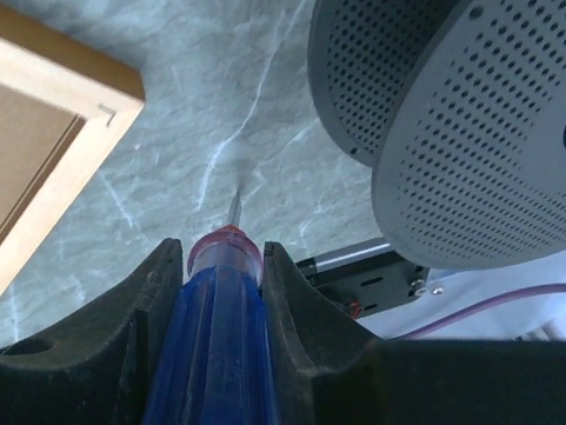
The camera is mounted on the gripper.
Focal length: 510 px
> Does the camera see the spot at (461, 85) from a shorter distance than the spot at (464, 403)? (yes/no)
no
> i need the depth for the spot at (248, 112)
around 0.219 m
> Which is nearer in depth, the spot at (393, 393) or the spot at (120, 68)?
the spot at (393, 393)
